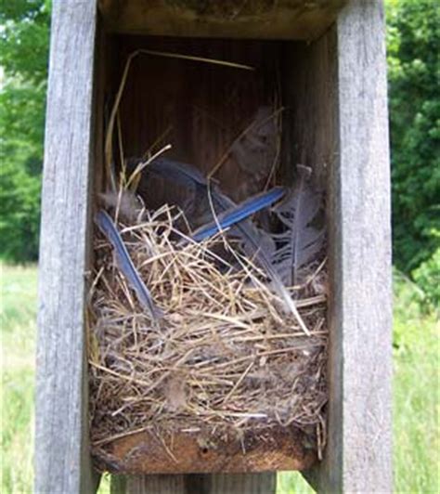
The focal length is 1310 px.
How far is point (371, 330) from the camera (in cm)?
60.0
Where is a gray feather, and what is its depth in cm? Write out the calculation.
Location: (298, 228)
Opposite edges: (290, 284), (306, 167)
Size in pixels = sqrt((306 - 290)**2 + (284 - 167)**2) = 118 px
Physical size ~ 6.0 cm
Distance = focal length * physical size / size in pixels = 1310 * 6.0 / 118 = 66.6 cm
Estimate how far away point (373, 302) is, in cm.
60.0
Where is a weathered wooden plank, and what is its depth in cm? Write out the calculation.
Location: (201, 484)
Opposite edges: (114, 482), (276, 482)
Size in pixels = 276 - 114 = 162 px
Physical size ~ 9.0 cm
Distance = focal length * physical size / size in pixels = 1310 * 9.0 / 162 = 72.8 cm
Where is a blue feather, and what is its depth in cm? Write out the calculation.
Location: (241, 227)
Opposite edges: (163, 159), (308, 333)
Size in pixels = sqrt((308 - 163)**2 + (333 - 159)**2) = 226 px
Physical size ~ 12.5 cm
Distance = focal length * physical size / size in pixels = 1310 * 12.5 / 226 = 72.5 cm
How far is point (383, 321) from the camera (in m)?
0.600
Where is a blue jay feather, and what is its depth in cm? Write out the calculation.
Location: (126, 263)
Opposite edges: (98, 212), (156, 319)
Size in pixels = sqrt((156 - 98)**2 + (319 - 212)**2) = 122 px
Physical size ~ 6.0 cm
Distance = focal length * physical size / size in pixels = 1310 * 6.0 / 122 = 64.4 cm
